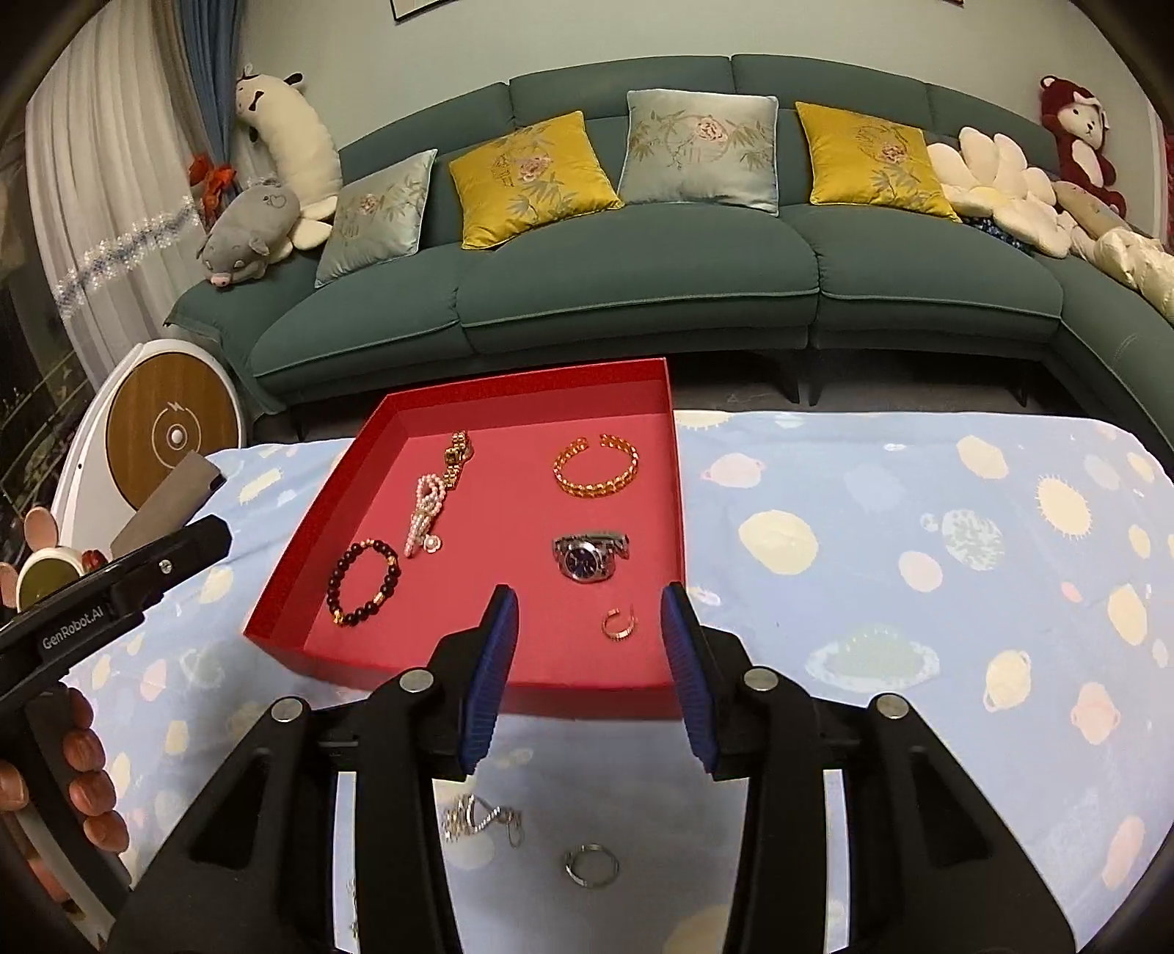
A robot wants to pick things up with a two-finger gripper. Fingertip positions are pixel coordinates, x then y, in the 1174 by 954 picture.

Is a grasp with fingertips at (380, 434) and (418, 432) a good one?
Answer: No

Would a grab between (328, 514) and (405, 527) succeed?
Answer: Yes

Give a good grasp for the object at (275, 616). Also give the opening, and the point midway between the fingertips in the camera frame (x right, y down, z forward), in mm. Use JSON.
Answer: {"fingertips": [[423, 662], [433, 716]], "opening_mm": 31, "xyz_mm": [-77, 102, 191]}

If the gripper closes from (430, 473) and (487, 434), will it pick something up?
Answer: No

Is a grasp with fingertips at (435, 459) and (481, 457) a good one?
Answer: Yes

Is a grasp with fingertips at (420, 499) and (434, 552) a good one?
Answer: No

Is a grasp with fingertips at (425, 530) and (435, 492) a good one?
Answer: No

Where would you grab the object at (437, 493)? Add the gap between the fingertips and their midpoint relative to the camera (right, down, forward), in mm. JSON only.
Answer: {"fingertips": [[408, 512], [453, 507]], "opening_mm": 38, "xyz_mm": [-112, 24, 307]}

